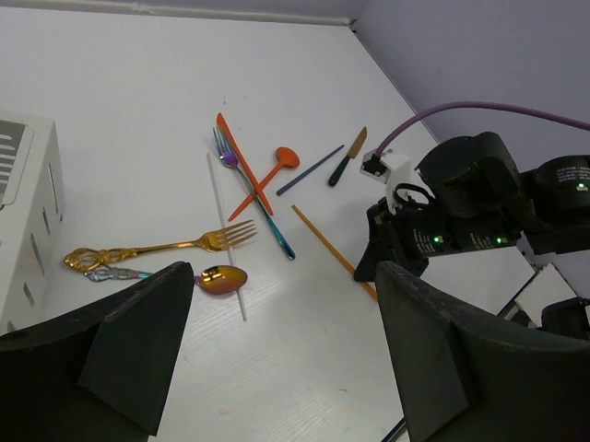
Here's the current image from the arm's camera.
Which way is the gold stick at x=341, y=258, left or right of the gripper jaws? Right.
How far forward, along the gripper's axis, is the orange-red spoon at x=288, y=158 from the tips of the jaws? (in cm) 34.2 centimeters.
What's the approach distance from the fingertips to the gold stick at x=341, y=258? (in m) 0.204 meters.
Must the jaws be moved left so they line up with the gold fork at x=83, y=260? Yep.
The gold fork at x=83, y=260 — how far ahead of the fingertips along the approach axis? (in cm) 11.7 centimeters.
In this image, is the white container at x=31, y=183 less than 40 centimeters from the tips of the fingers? Yep.
